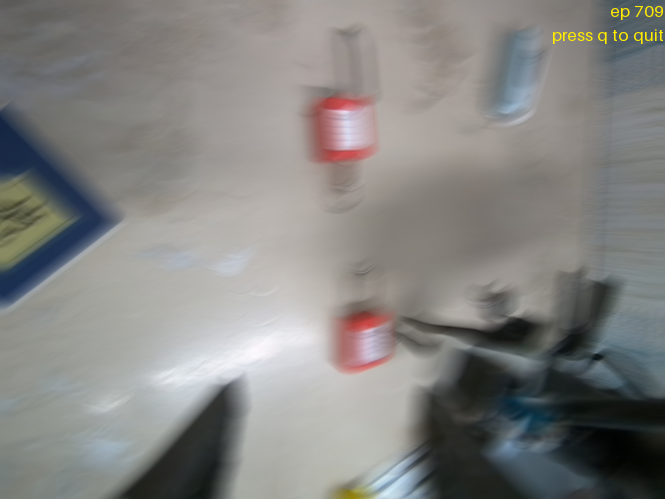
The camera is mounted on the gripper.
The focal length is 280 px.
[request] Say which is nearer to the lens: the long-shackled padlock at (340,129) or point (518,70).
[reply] The long-shackled padlock at (340,129).
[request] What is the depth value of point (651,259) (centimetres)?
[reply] 58.3 cm.
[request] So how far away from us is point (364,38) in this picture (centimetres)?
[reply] 25.3 cm.
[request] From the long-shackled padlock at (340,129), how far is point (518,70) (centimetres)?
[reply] 28.0 cm.
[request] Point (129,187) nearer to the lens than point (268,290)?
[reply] Yes.
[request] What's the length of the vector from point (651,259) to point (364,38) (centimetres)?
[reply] 73.3 cm.
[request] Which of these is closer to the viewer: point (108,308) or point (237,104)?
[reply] Point (108,308).
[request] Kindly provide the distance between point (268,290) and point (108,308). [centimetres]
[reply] 10.2 cm.
